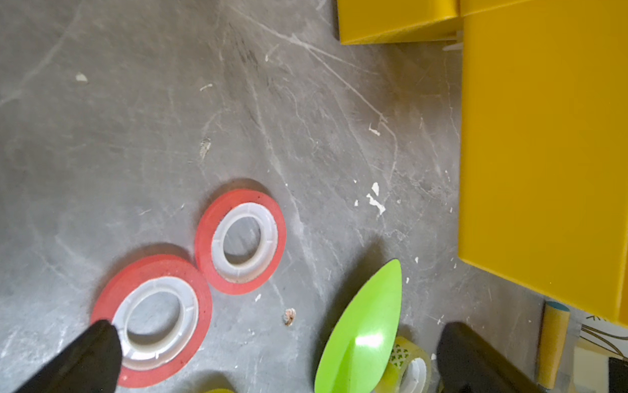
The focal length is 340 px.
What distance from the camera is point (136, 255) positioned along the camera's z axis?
0.152 metres

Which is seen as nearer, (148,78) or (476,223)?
(148,78)

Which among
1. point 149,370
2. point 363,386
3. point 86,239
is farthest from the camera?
point 363,386

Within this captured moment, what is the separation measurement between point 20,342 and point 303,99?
0.561 feet

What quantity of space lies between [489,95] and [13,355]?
0.219m

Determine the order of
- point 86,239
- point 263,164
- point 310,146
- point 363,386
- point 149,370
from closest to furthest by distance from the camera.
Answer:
point 86,239 → point 149,370 → point 263,164 → point 310,146 → point 363,386

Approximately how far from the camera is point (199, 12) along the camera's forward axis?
0.493 ft

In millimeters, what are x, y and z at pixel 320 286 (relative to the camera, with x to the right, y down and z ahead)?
(3, 54, 234)

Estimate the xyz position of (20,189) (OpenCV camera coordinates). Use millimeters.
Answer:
(-113, -2, 118)

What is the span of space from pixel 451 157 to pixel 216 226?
233mm

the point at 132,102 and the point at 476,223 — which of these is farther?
the point at 476,223

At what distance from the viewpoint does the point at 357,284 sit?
0.259 meters

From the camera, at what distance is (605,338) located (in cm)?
69.9

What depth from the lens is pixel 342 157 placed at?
229mm

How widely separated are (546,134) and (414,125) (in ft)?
0.457

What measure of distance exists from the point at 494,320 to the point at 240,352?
0.330 m

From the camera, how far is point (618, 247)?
5.30 inches

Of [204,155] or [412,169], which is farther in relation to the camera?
[412,169]

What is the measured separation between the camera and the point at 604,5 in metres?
0.116

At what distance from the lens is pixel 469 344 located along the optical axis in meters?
0.092

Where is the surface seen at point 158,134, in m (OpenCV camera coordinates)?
(-0.073, -0.027, 0.148)

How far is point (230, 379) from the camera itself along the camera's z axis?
0.651ft

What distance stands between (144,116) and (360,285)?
18.5 centimetres
